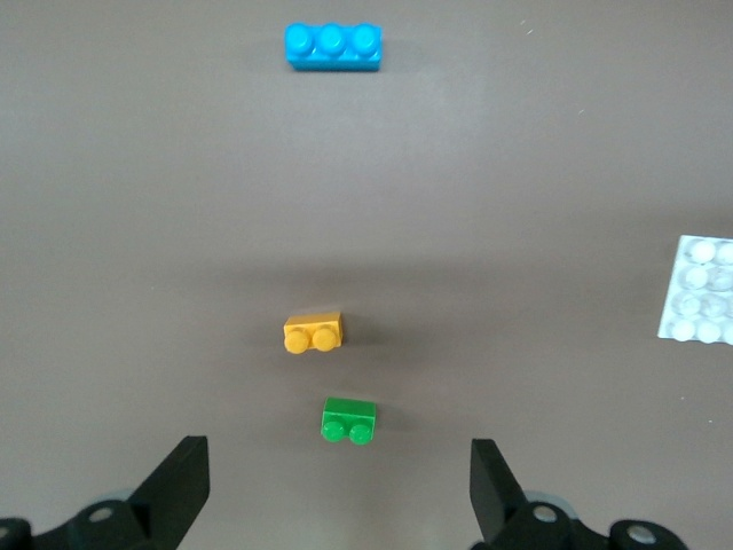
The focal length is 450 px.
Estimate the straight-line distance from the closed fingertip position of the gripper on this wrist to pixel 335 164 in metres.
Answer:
0.383

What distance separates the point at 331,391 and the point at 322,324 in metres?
0.106

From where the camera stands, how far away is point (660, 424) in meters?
0.572

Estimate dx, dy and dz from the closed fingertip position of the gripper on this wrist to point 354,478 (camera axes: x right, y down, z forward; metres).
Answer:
(-0.011, 0.202, 0.426)

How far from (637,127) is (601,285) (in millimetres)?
181

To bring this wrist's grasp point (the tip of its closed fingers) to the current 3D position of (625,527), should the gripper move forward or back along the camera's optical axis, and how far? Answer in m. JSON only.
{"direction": "back", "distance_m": 0.053}

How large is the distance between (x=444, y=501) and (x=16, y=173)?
662mm

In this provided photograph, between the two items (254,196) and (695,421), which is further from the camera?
(695,421)

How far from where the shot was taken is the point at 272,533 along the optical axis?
24.08 inches

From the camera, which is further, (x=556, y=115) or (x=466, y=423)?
(x=466, y=423)

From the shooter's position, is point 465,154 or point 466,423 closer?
point 465,154

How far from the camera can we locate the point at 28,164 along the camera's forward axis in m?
0.494

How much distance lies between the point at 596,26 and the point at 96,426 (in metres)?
0.757

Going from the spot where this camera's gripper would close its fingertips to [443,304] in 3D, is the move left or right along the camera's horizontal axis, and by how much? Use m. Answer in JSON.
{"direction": "right", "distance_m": 0.099}

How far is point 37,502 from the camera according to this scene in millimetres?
600

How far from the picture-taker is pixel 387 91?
477mm

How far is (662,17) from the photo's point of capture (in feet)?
1.512

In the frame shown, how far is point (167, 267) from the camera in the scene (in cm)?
52.2

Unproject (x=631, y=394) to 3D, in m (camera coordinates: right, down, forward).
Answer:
(0.334, 0.147, 0.562)

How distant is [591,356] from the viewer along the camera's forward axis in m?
0.550

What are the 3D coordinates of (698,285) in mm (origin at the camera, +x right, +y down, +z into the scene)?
(380, 7, 510)

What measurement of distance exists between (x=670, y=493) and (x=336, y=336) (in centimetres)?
51.0

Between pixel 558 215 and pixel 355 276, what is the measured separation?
24.4 cm

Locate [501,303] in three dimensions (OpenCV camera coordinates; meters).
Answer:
(0.157, 0.028, 0.533)

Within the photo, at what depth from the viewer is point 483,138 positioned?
0.489 m
